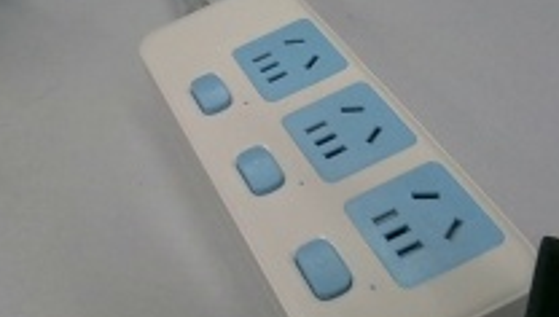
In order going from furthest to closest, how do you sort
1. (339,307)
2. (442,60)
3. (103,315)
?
1. (442,60)
2. (103,315)
3. (339,307)

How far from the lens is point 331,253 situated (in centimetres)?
17.8

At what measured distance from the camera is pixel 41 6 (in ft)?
1.052

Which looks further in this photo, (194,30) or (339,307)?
(194,30)

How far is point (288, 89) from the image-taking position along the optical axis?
22.0 centimetres

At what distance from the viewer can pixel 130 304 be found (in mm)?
205

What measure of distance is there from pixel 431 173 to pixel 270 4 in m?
0.104

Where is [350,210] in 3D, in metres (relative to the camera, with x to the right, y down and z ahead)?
(0.021, 0.017, 0.187)

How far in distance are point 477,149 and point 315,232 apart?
0.273 ft

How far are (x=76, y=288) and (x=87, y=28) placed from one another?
0.504 feet

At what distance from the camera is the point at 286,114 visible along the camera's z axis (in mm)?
214

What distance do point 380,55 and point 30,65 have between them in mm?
172

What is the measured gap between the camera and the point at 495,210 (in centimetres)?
18.3

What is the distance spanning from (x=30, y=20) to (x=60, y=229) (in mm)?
146

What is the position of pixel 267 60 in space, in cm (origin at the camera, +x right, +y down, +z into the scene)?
(-0.5, -3.8, 23.1)

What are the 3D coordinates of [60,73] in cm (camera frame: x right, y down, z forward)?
(-11.0, -4.3, 28.5)

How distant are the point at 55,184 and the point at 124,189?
33 mm

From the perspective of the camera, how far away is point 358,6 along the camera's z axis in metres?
0.288

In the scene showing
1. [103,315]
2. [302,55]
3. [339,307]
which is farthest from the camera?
[302,55]

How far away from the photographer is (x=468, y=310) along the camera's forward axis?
166 millimetres

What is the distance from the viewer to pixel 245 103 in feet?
0.718

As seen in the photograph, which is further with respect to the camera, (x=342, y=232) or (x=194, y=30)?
(x=194, y=30)
